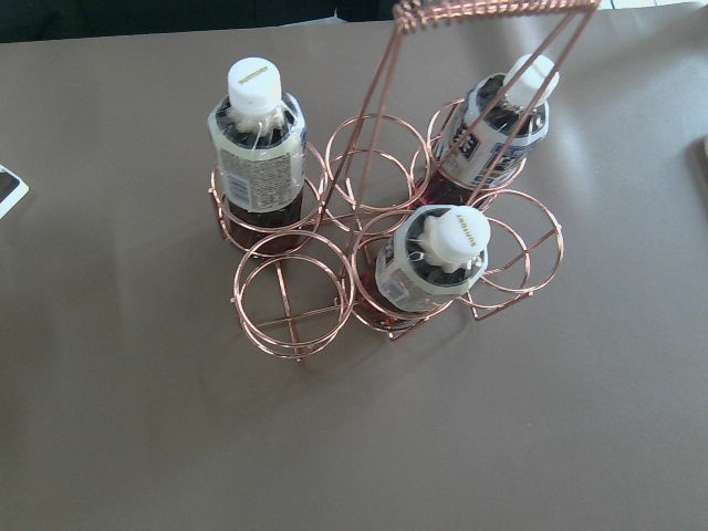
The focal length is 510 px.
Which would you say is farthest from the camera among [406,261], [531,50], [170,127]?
[531,50]

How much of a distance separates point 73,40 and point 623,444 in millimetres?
681

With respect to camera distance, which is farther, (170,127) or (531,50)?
(531,50)

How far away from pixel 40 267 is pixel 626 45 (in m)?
0.707

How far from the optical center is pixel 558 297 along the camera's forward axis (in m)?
0.526

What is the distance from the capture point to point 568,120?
59.6cm

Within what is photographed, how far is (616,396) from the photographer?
0.502m

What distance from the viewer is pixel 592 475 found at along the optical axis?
0.476 m

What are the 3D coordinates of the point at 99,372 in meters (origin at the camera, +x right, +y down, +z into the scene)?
(-0.219, 0.089, 0.441)

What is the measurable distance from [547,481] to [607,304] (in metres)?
0.190

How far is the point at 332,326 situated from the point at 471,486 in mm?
188

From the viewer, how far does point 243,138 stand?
32.3 centimetres

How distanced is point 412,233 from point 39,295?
34.2 centimetres

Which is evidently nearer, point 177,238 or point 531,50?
point 177,238

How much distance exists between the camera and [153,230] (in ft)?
1.587

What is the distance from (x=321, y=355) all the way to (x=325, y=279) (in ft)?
0.240

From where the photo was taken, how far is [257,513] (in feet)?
1.399

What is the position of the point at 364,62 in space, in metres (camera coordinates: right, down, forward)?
(0.011, -0.231, 0.577)

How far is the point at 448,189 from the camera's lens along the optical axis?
1.461 ft

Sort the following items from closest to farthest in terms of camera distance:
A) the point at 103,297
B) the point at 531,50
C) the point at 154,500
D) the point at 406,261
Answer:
the point at 406,261, the point at 154,500, the point at 103,297, the point at 531,50

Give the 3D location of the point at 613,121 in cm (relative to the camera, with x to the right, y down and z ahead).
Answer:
(30.5, -17.4, 60.5)

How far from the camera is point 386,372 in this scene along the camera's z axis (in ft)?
1.565

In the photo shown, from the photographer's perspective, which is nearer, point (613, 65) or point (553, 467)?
point (553, 467)
